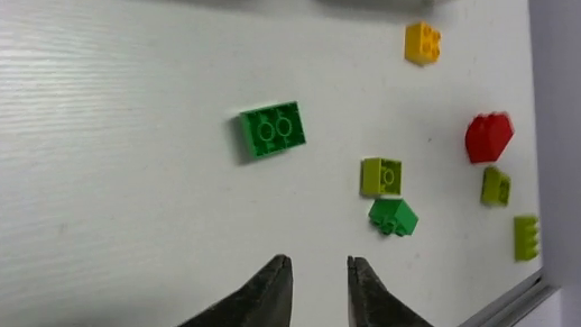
**Question:** Someone wants to drag the green lego at (271, 128) to the yellow square brick at (422, 37). Do they drag it right or left in the picture?
**Answer:** Right

**Question:** Would getting the green lego at (271, 128) to the red arched lego at (489, 134) involve moving it closer to the camera or farther from the camera?
**Answer:** Farther

**Question:** In camera-relative terms, what left/right, up/down and forward/back movement carries the red arched lego at (489, 134) to the position of the yellow square brick at (422, 37)? Roughly is fine.
**Answer:** Left by 0.09 metres; up by 0.08 metres; back by 0.08 metres

